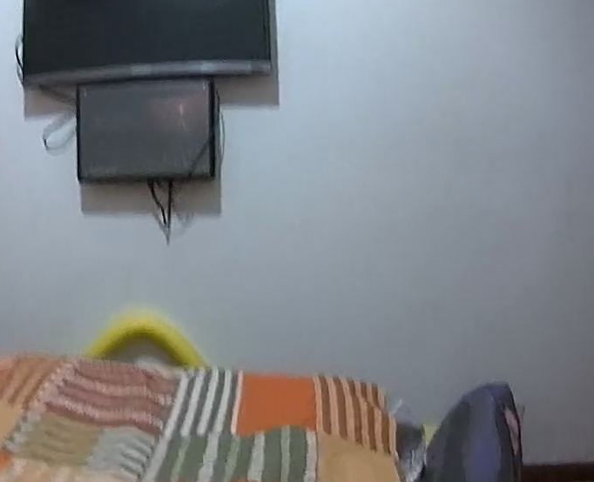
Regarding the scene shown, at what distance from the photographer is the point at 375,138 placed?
5.231 feet

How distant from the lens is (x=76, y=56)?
4.676 ft

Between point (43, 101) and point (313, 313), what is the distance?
104.6 cm

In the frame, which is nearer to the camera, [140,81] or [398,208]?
[140,81]

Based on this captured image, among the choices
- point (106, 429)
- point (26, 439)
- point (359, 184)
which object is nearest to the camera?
point (26, 439)

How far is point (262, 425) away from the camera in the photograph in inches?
27.95

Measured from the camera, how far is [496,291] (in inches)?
65.39

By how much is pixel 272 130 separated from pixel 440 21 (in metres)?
0.669

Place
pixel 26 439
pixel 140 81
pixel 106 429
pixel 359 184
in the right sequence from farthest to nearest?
pixel 359 184
pixel 140 81
pixel 106 429
pixel 26 439

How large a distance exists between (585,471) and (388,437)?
151.8 cm

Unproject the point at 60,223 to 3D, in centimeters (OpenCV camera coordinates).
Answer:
(-70.2, -7.4, 152.4)

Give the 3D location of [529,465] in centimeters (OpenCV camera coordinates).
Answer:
(88.9, 73.3, 171.4)

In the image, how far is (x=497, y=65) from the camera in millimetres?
1617

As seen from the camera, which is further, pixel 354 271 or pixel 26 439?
pixel 354 271

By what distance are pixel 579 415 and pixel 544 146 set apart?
0.937 m

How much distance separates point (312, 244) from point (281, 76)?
0.505 metres

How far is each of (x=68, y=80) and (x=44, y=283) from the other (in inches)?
24.92

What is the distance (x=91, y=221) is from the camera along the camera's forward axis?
1.533 meters

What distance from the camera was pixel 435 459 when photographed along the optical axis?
1.492 m

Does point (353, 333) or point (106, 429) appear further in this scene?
point (353, 333)

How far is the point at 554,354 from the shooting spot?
1.699 m

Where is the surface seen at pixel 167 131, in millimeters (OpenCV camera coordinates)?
(-343, -312, 1459)

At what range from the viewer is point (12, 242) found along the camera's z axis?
151.1cm
